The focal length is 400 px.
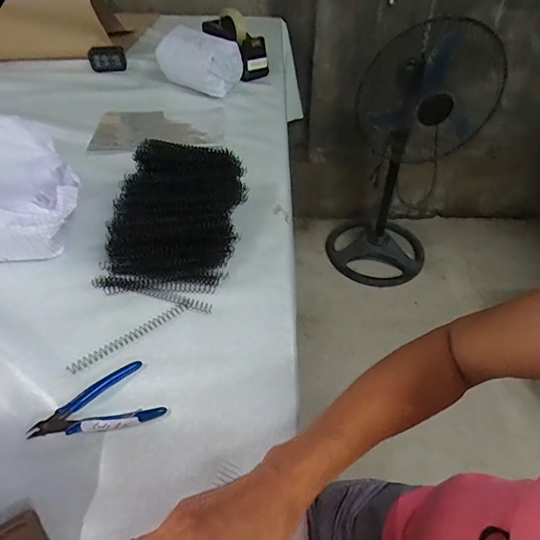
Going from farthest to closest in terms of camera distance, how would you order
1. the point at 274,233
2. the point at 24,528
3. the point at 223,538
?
the point at 274,233, the point at 24,528, the point at 223,538

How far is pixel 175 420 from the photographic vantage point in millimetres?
406

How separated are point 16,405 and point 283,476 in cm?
30.6

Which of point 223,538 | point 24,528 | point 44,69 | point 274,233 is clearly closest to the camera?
point 223,538

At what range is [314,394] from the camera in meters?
1.368

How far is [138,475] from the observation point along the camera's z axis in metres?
0.370

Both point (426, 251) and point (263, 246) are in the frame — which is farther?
point (426, 251)

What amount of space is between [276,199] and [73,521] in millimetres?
494

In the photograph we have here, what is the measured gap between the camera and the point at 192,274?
1.749ft

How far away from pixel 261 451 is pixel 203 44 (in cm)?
88.9

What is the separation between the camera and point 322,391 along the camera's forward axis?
1370mm

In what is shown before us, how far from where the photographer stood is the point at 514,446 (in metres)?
1.241

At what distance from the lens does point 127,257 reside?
0.533 metres

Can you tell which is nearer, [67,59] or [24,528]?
[24,528]

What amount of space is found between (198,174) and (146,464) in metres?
0.380

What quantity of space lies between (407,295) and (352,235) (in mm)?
368

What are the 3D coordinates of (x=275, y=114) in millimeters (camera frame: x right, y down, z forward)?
(12, -357, 915)

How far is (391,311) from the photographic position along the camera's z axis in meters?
1.644

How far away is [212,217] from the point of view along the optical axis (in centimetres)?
54.5

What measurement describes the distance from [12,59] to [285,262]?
1.124 meters

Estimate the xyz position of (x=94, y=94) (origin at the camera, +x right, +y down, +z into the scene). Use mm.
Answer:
(-453, -453, 1029)

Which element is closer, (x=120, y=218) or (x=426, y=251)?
(x=120, y=218)

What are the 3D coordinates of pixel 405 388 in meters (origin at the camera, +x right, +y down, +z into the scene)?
(0.119, 0.105, 0.354)
